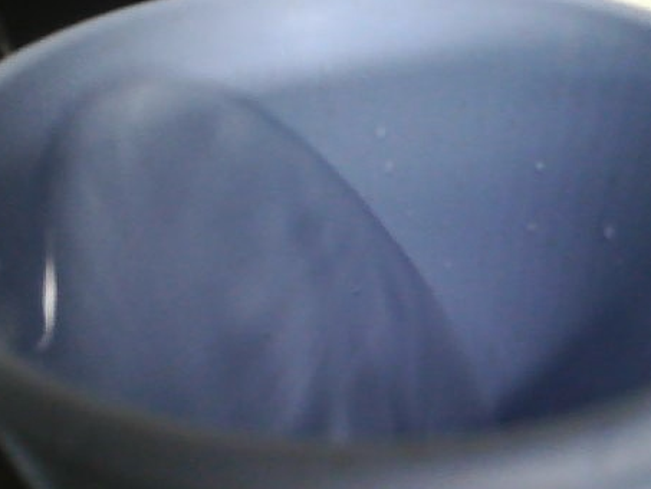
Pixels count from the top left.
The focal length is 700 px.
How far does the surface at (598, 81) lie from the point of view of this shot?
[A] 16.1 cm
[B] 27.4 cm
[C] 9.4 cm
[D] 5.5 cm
[C] 9.4 cm

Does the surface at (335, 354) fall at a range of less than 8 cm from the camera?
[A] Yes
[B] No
[B] No

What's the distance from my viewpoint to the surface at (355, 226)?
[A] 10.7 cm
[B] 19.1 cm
[A] 10.7 cm

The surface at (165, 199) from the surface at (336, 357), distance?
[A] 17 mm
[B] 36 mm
[B] 36 mm

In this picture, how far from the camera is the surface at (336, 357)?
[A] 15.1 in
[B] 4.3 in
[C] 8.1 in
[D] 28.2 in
[B] 4.3 in

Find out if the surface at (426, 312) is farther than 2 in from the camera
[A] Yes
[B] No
[A] Yes

